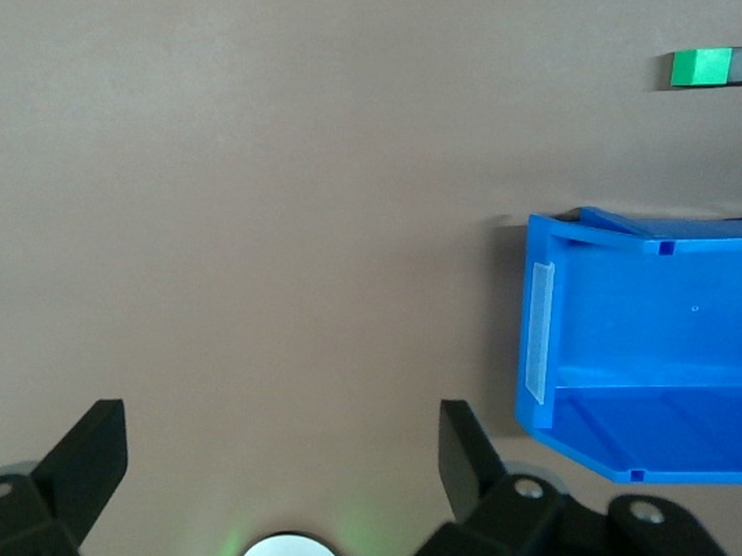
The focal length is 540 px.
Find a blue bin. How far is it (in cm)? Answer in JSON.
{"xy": [635, 373], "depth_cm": 63.6}
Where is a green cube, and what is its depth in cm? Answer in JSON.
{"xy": [695, 66], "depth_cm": 53.5}
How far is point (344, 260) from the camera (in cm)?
62.2
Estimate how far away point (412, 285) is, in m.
0.625
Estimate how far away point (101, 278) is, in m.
0.638
